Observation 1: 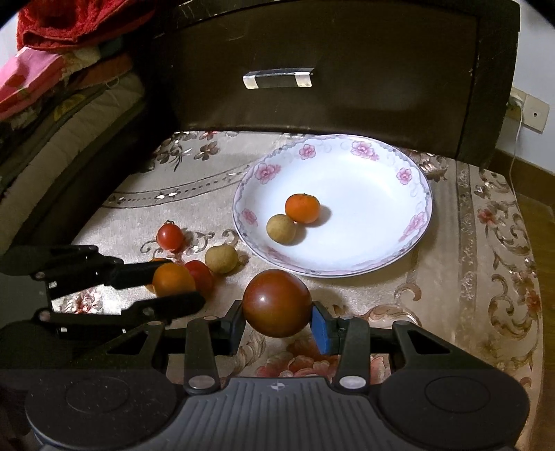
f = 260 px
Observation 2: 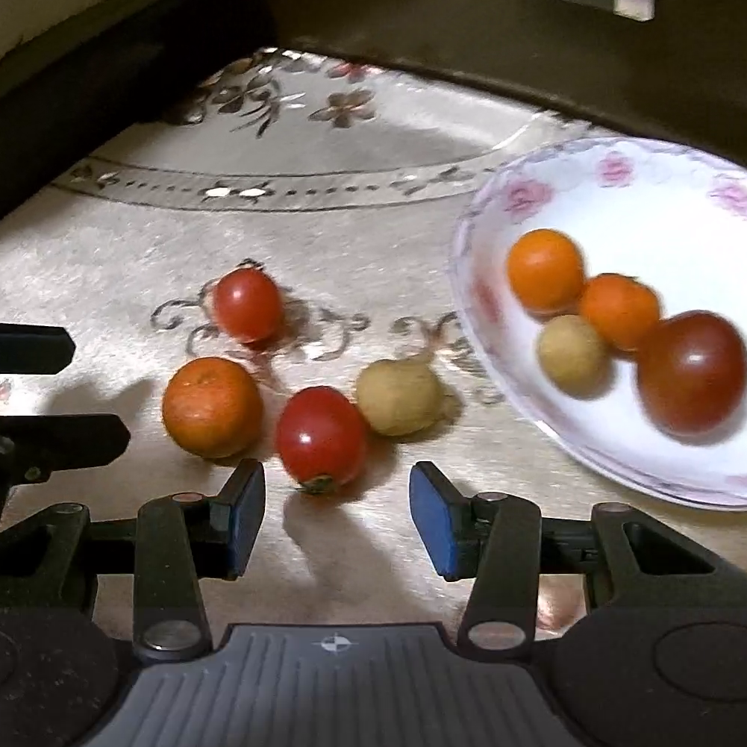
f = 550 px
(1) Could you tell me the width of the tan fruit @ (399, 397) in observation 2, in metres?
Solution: 0.028
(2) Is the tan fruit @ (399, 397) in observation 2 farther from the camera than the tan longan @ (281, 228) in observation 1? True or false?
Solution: False
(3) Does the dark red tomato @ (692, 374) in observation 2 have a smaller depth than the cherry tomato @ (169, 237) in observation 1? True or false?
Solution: True
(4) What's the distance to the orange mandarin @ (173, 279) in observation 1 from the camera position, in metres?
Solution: 0.163
